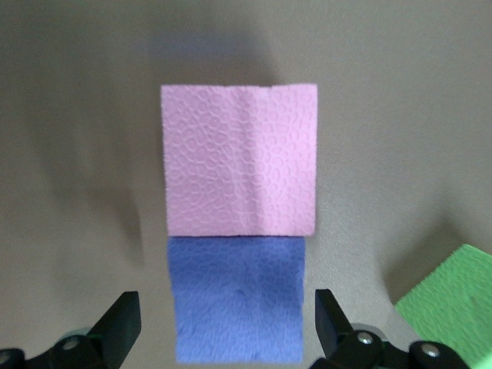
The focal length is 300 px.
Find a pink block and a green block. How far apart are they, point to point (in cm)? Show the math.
Pink block: at (240, 142), depth ≈ 11.6 cm
Green block: at (448, 307), depth ≈ 15.7 cm
Difference across the image ≈ 13.7 cm
Depth difference = 15.7 - 11.6 = 4.1 cm
Total distance = √(difference across the image² + depth difference²) = √(13.7² + 4.1²) = 14.3 cm
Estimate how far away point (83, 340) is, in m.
0.108
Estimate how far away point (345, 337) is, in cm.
10.8
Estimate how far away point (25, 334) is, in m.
0.193
